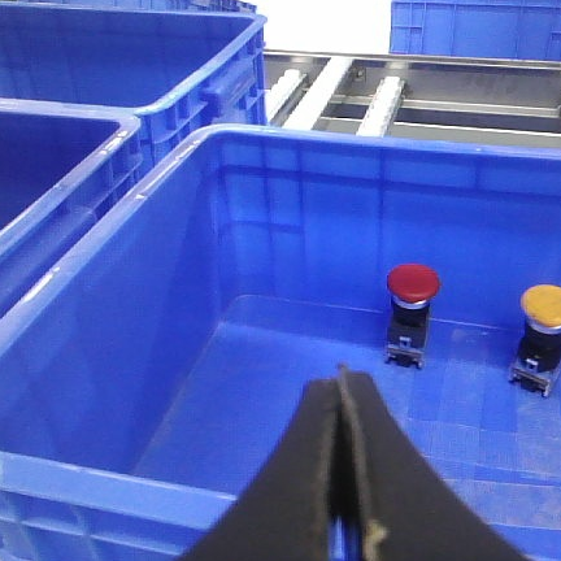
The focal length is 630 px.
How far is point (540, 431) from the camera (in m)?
0.431
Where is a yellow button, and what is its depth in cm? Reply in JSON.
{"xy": [551, 305], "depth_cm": 42.4}
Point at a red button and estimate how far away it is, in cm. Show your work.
Position in the image: (413, 285)
Endpoints: (387, 283), (440, 283)
Apparent span = 440 - 387 = 53 px
Physical span: about 3.7 cm
Depth = focal length * physical span / apparent span = 630 * 3.7 / 53 = 44.0 cm
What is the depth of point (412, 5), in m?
1.163
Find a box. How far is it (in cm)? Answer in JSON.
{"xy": [305, 213], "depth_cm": 49.3}
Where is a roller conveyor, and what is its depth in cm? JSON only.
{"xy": [487, 96], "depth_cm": 114.0}
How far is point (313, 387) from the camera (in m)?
0.109
